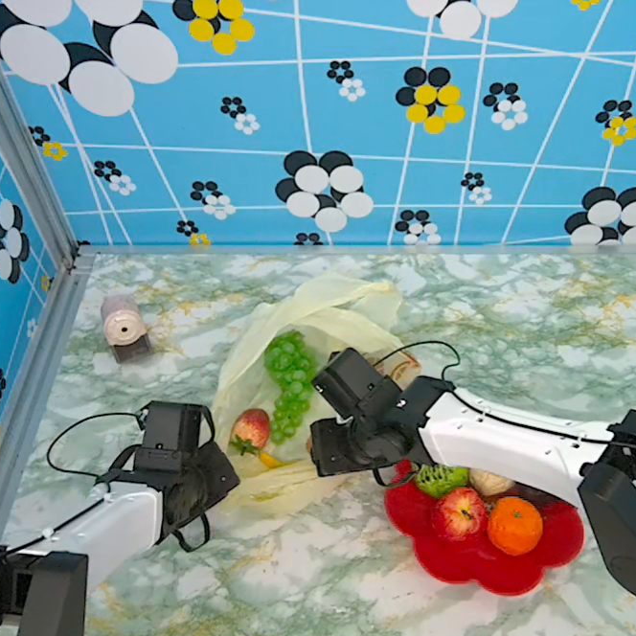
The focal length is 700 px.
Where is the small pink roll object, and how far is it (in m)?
(123, 320), 1.022 m
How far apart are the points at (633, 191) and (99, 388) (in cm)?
91.9
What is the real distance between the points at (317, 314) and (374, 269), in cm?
27.7
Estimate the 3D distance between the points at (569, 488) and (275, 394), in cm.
55.3
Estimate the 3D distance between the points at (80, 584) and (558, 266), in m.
0.941
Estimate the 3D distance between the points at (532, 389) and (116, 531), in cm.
65.7
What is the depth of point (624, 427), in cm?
55.5
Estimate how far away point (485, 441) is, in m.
0.620
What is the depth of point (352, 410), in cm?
75.5
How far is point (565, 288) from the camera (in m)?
1.178
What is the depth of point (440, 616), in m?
0.847
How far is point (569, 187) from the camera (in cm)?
117.9
